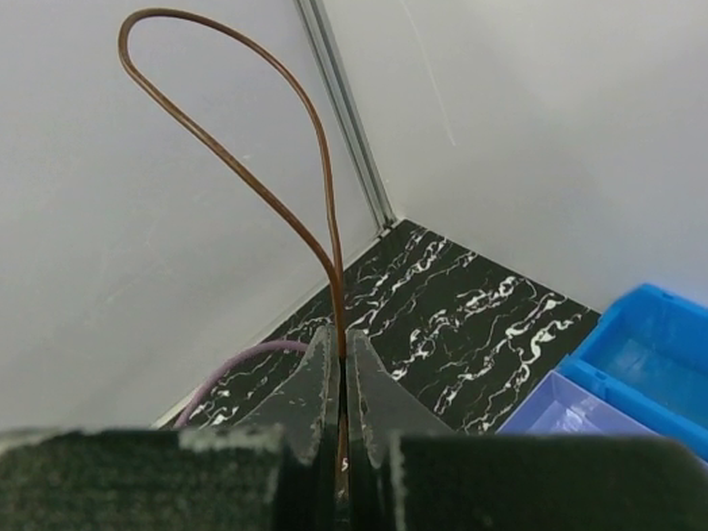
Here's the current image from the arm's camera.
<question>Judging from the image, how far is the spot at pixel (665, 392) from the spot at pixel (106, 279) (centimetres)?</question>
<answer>78.7 cm</answer>
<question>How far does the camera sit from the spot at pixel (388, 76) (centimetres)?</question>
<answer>78.4 cm</answer>
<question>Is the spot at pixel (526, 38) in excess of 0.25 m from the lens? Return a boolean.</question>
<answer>true</answer>
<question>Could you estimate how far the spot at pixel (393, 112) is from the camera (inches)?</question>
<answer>32.9 in</answer>
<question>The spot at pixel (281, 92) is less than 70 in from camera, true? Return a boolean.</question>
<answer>true</answer>
